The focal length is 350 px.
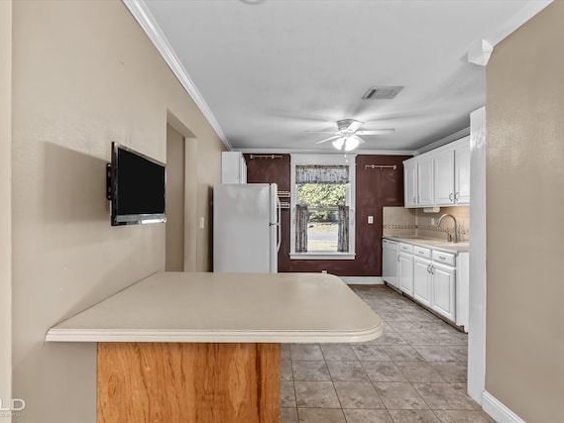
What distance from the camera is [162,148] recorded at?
2273 millimetres

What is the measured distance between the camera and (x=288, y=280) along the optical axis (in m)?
1.88

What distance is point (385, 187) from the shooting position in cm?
609

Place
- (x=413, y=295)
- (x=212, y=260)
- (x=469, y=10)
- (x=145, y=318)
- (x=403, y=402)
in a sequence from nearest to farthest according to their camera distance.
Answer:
(x=145, y=318), (x=469, y=10), (x=403, y=402), (x=212, y=260), (x=413, y=295)

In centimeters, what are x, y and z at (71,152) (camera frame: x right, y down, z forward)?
(-77, -22, 127)

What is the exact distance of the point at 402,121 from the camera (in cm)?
415

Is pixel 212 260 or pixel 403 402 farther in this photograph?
pixel 212 260

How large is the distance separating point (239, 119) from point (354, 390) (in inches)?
116

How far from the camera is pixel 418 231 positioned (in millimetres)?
6012

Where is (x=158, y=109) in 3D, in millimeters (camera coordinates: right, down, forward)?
(-779, -641, 2197)

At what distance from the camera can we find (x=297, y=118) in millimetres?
3977

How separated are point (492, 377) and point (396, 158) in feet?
14.3

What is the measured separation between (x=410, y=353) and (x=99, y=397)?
8.85 feet

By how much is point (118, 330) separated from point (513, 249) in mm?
2081

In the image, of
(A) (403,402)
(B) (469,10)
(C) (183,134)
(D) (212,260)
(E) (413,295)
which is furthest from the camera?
(E) (413,295)

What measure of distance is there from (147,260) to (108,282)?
1.69ft

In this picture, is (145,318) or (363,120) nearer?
(145,318)

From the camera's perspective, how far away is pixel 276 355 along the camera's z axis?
1.34 m

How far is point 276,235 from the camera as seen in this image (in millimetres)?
3994

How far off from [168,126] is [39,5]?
6.69 feet

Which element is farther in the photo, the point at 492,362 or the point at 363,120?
the point at 363,120

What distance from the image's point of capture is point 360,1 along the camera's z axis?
1.83 meters

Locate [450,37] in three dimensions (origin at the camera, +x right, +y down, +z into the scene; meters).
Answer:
(1.04, -1.08, 2.20)
